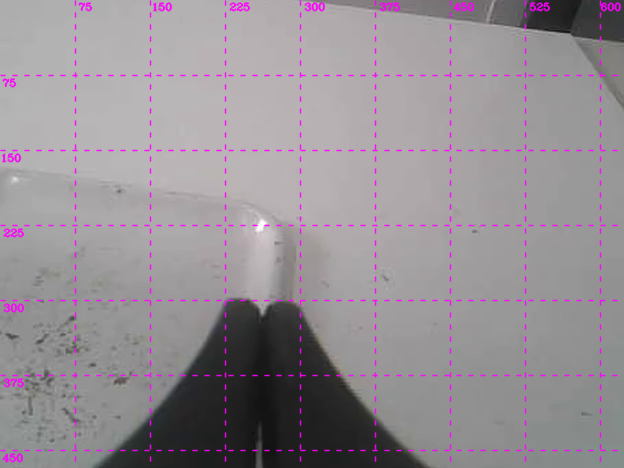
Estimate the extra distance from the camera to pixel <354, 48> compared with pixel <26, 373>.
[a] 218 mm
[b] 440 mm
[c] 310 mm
[c] 310 mm
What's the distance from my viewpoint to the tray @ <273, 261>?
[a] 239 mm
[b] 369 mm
[b] 369 mm
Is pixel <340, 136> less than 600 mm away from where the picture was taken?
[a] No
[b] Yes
[b] Yes
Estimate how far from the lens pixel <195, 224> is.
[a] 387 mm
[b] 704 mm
[a] 387 mm
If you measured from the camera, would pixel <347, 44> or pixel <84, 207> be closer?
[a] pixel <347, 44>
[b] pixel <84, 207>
[b] pixel <84, 207>
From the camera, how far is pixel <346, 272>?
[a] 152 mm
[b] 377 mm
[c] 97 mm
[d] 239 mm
[b] 377 mm
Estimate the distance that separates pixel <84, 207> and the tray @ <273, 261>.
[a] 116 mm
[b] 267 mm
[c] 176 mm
[a] 116 mm
